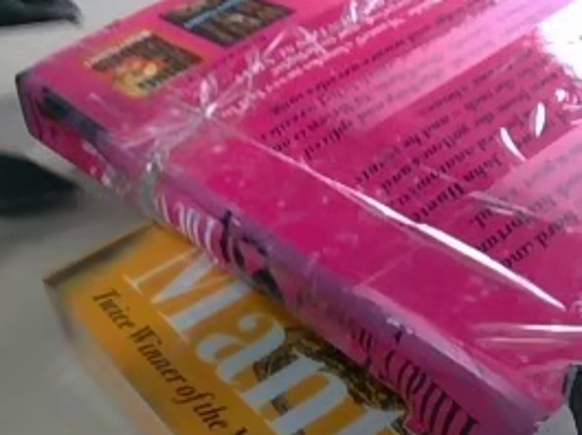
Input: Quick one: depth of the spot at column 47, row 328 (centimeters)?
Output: Approximately 26.0 cm.
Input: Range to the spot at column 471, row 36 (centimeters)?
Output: Approximately 26.8 cm.
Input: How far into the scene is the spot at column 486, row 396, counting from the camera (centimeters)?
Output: Approximately 16.7 cm.
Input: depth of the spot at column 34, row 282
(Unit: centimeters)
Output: Approximately 27.5 cm.
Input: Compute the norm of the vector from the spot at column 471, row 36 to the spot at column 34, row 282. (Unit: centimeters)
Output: Approximately 15.4 cm.
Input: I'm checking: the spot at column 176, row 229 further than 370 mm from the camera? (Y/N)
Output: N.
